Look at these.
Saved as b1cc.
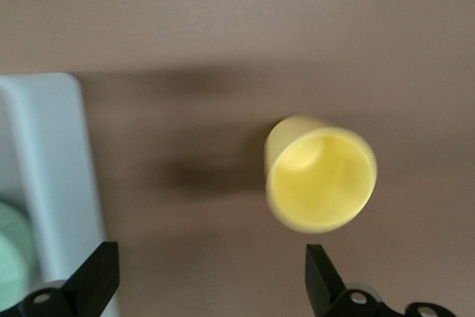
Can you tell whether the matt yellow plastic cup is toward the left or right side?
Right.
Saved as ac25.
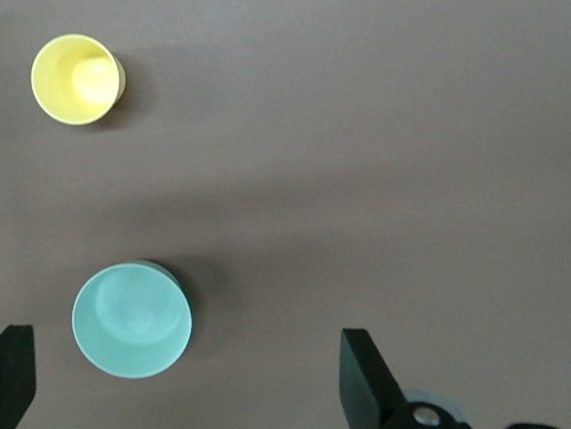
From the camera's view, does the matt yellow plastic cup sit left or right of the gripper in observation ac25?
Left.
